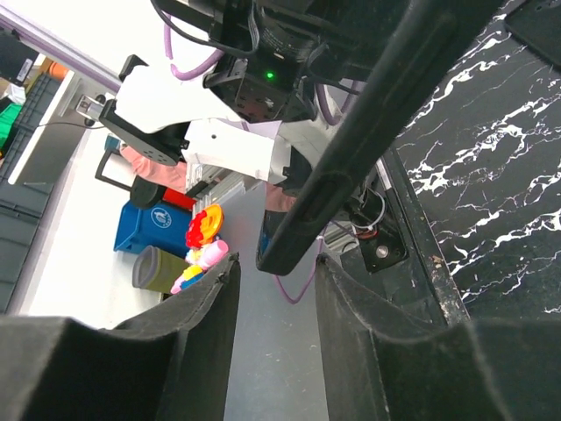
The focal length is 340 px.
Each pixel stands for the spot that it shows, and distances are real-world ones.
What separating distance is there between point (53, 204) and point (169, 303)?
8.188 ft

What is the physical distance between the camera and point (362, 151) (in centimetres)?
7.1

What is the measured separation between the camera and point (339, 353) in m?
0.084

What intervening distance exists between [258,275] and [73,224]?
196.1cm

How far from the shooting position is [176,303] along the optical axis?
9.0cm

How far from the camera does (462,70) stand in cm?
55.5

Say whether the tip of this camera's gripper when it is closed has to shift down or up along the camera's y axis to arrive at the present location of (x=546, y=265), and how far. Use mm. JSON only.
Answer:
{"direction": "down", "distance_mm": 38}

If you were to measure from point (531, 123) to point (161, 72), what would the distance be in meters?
0.463

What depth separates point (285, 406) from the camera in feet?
1.810

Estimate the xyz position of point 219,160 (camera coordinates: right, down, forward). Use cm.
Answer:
(-8.3, -7.2, 46.7)

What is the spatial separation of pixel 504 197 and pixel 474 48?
0.275 metres

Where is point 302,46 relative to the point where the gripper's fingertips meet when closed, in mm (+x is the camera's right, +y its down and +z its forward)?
(14, -119, 54)

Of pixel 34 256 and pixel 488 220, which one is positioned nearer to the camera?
pixel 488 220

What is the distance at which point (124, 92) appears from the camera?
0.381 meters

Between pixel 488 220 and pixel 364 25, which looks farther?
pixel 488 220

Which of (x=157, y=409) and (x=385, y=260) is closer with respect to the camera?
(x=157, y=409)

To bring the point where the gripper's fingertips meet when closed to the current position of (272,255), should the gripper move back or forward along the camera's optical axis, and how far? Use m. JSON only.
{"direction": "back", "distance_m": 0.036}

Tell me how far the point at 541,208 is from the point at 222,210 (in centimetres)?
63.2

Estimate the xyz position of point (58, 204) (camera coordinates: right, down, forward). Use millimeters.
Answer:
(-1423, -59, 2176)

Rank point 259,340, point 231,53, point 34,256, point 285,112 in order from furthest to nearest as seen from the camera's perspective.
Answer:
point 34,256 → point 259,340 → point 285,112 → point 231,53

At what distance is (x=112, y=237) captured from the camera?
2.365m

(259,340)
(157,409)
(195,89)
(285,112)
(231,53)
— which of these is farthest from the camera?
(259,340)

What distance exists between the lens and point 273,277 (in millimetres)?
684

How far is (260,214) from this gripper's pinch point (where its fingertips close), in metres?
0.646

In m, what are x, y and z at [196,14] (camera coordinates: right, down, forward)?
(-0.055, -0.130, 0.222)

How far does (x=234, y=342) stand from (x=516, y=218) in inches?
21.14

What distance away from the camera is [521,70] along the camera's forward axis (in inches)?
19.08
